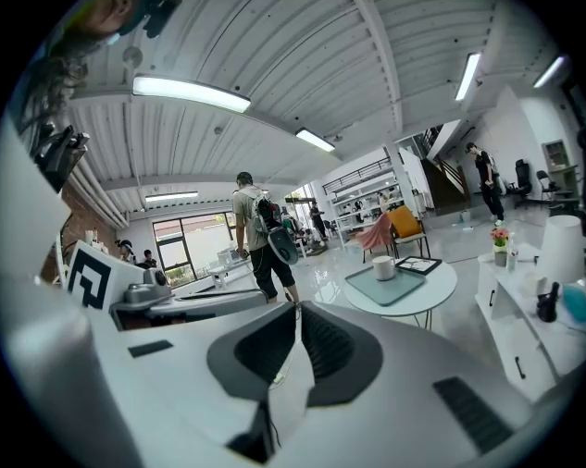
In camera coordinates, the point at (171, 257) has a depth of 361.7 cm.
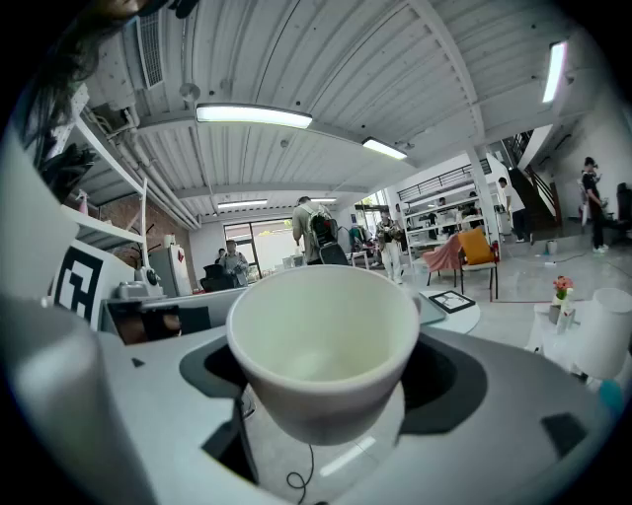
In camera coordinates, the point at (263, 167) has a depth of 262.1 cm.
